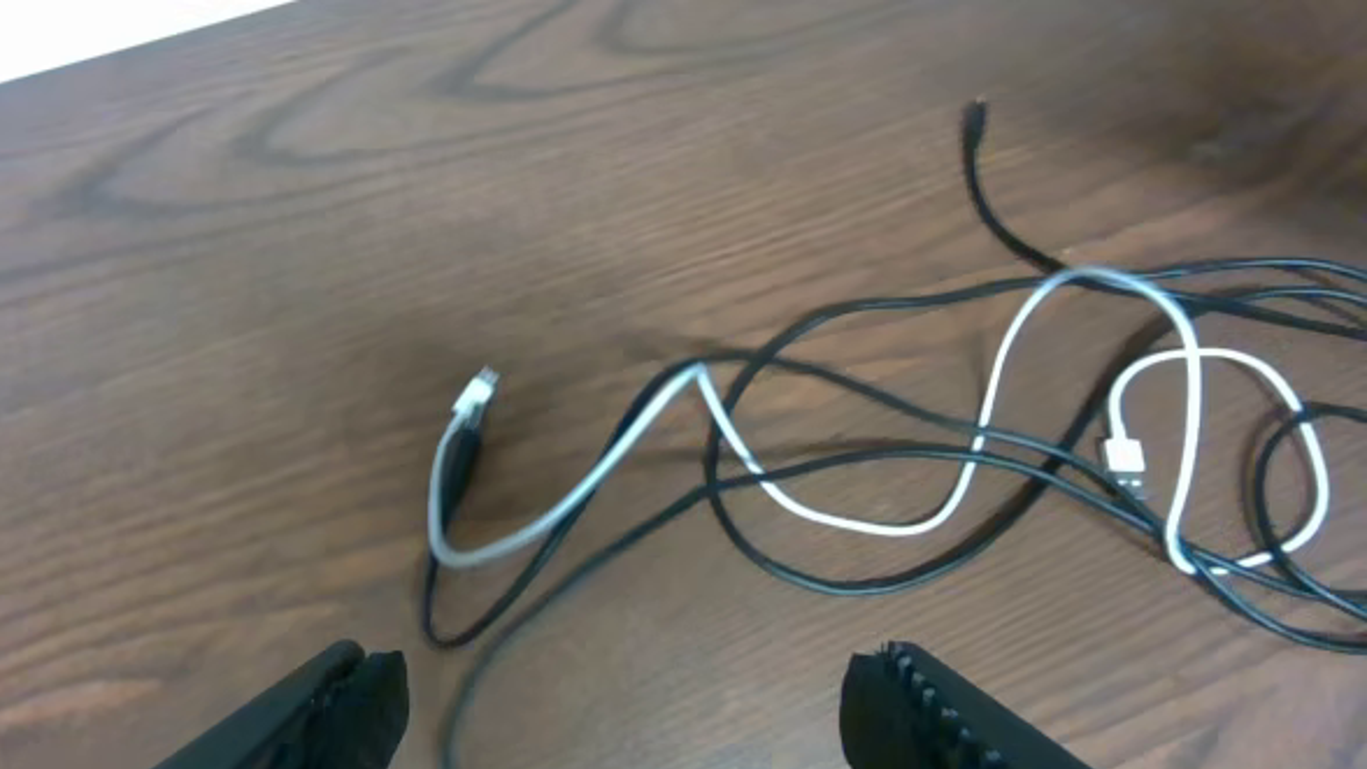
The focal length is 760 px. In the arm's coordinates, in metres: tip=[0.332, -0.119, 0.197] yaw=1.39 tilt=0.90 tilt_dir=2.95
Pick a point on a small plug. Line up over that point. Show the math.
Small plug: at (1121, 449)
Where the gripper would land: (612, 745)
Gap right in the picture ≈ 0.220 m
Gap up in the picture ≈ 0.121 m
Picture right, in the arm's axes = (cos(yaw), sin(yaw)) = (cos(1.39), sin(1.39)) = (0.180, 0.984)
Picture up, in the arm's axes = (-sin(yaw), cos(yaw)) = (-0.984, 0.180)
Move = gap right * picture right + gap up * picture up = 0.220 * (0.180, 0.984) + 0.121 * (-0.984, 0.180) = (-0.079, 0.238) m
New position = tip + move = (0.332, -0.119) + (-0.079, 0.238) = (0.253, 0.119) m
Distance to move = sqrt((-0.079)^2 + 0.238^2) = 0.251 m
Lined up already (within 0.02 m)? 0.251 >= 0.02, so no
